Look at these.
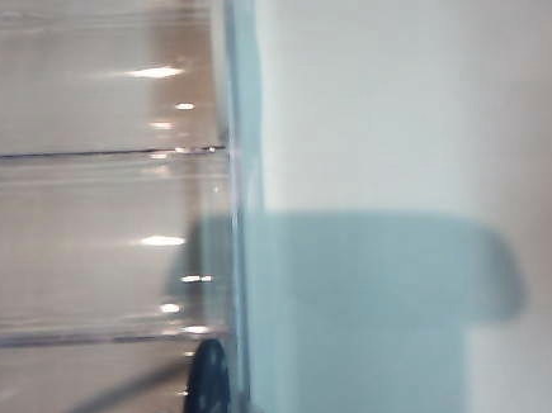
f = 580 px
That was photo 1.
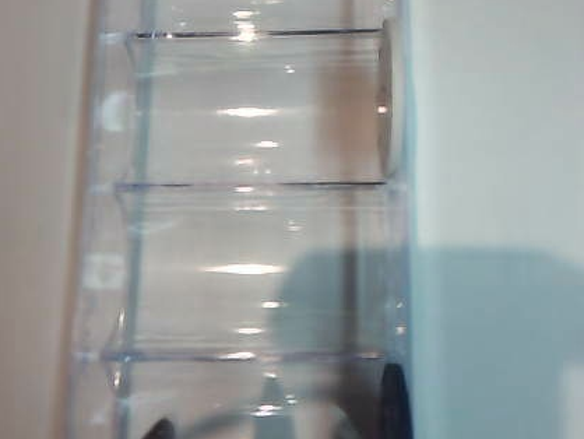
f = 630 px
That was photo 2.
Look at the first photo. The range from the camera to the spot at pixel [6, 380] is 5.3 inches.
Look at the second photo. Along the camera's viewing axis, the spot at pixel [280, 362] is 6.4 inches out.
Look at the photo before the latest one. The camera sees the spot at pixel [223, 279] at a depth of 5.4 inches.
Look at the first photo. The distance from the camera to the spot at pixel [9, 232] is 5.5 inches.
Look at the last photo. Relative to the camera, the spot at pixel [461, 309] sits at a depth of 6.3 inches.
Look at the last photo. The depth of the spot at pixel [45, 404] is 6.6 inches.
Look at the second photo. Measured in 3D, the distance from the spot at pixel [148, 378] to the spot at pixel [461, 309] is 3.2 inches.
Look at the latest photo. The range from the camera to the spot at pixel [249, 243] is 6.6 inches.
